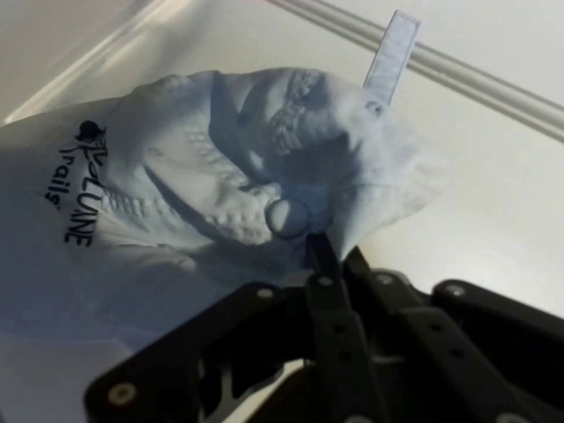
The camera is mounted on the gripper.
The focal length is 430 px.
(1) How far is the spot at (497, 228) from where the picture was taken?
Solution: 29.4 centimetres
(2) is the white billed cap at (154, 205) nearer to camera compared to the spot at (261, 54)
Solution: yes
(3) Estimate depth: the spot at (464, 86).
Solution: 34.0 centimetres
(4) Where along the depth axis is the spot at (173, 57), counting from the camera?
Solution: 42.1 centimetres
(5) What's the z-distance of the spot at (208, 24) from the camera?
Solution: 43.3 centimetres
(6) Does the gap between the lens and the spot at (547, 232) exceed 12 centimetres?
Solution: yes
